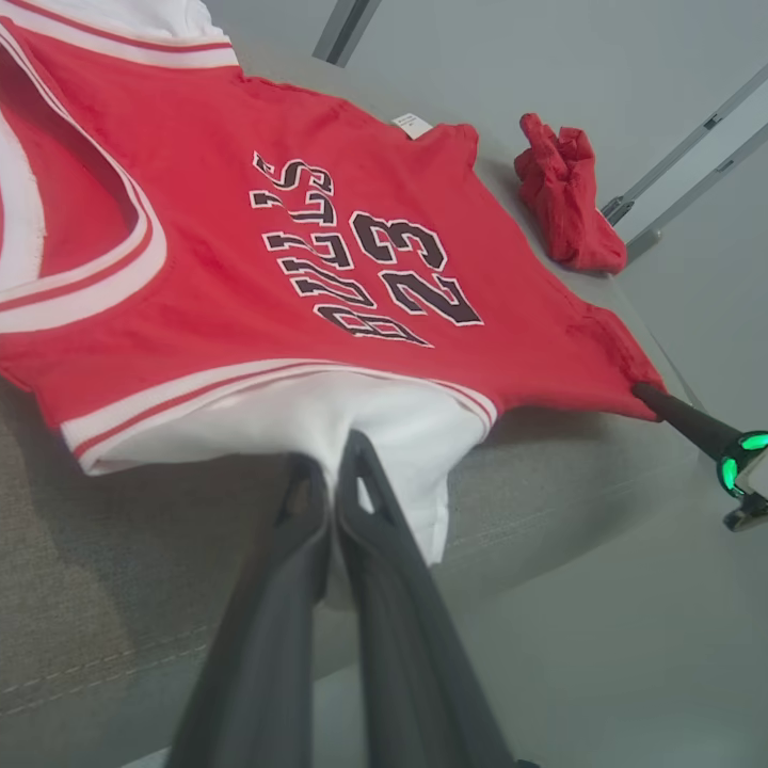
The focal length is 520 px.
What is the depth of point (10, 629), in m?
0.165
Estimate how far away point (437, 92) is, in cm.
91.8
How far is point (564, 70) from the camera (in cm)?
96.9
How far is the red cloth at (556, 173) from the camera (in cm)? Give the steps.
Physical size ≈ 16.0 cm
Edge pixels: (537, 116), (588, 270)
Size in pixels = sqrt((588 - 537)^2 + (270 - 116)^2) = 162 px
Depth = focal length * physical size / size in pixels = 520 * 16.0 / 162 = 51.4 cm
